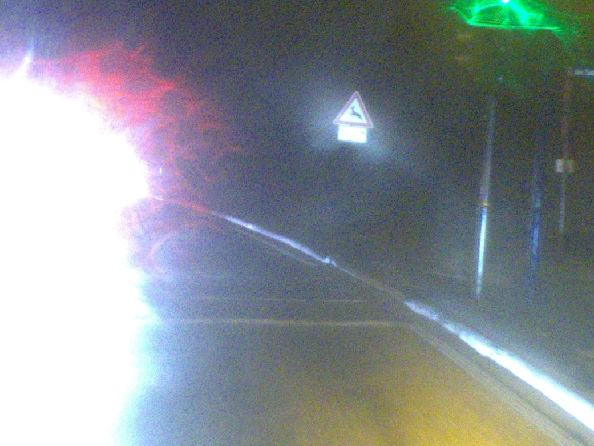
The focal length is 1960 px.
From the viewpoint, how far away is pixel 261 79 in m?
40.9

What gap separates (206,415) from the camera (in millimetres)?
11906

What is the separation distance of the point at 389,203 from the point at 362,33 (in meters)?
3.56

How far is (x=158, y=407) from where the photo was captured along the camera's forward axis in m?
12.2

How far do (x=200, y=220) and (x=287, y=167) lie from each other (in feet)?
7.03

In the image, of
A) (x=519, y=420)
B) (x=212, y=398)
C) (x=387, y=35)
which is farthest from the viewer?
(x=387, y=35)

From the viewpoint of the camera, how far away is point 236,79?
40.8 m

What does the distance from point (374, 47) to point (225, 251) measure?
5258mm

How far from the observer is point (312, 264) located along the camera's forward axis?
4095cm

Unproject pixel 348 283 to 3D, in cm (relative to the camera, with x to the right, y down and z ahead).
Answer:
(108, 126, 4093)

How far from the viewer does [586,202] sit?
31.4 metres

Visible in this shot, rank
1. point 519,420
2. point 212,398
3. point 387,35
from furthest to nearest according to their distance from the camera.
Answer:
point 387,35 → point 212,398 → point 519,420

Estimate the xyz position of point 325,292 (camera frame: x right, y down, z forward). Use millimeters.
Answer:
(603, 1450, 40955)

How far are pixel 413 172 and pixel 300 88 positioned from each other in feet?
9.58

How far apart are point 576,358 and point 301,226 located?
1038 inches

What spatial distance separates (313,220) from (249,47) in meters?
3.84

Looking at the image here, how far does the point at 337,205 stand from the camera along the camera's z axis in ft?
134

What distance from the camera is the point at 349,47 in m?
40.8

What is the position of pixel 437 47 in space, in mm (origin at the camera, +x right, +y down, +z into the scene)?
(2928, -3637, 40750)

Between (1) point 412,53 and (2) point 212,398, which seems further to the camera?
(1) point 412,53

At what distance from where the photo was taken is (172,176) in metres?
61.5

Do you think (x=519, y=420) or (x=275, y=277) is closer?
(x=519, y=420)
